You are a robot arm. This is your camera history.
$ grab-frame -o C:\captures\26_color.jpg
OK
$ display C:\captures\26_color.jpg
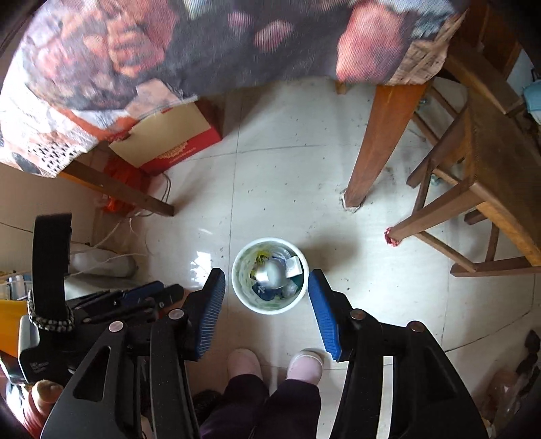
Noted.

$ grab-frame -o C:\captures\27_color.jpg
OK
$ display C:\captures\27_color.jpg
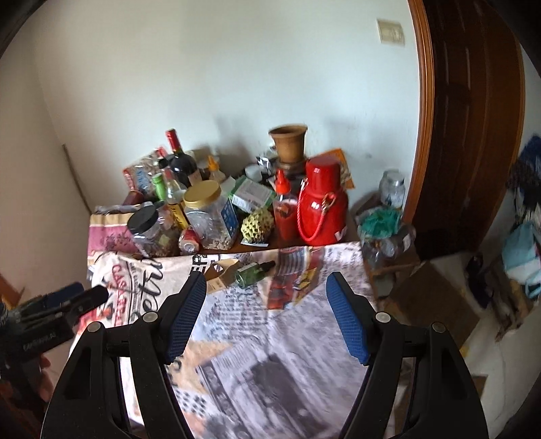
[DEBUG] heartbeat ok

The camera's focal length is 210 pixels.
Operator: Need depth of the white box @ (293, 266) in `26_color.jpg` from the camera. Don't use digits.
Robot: Fifty-three centimetres
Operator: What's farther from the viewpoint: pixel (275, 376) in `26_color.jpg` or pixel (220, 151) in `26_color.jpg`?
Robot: Pixel (220, 151) in `26_color.jpg`
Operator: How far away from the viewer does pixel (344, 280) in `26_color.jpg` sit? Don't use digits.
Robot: Fifty-eight centimetres
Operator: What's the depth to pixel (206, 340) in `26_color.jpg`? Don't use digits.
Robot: Eight centimetres
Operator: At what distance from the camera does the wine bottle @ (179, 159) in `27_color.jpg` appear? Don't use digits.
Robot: Fifty-one centimetres
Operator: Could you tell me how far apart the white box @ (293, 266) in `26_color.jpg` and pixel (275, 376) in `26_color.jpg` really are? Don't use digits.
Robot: Forty centimetres
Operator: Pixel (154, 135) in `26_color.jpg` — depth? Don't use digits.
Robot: Sixty-one centimetres
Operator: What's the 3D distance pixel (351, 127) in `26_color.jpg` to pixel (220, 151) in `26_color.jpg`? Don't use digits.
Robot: Fifty-two centimetres
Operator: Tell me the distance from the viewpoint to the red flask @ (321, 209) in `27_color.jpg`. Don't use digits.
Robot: Thirty-eight centimetres
